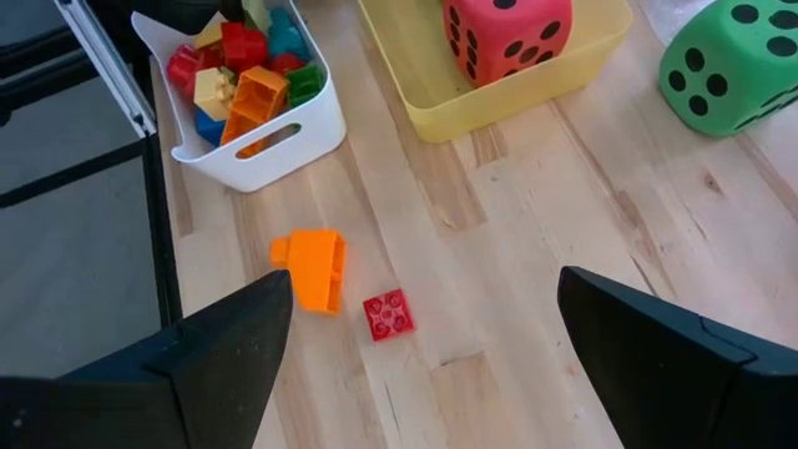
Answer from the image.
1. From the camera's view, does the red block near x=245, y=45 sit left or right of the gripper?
Left.
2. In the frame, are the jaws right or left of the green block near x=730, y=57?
Left.
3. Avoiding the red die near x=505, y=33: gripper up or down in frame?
Down.
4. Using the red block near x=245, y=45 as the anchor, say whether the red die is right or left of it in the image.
Right.
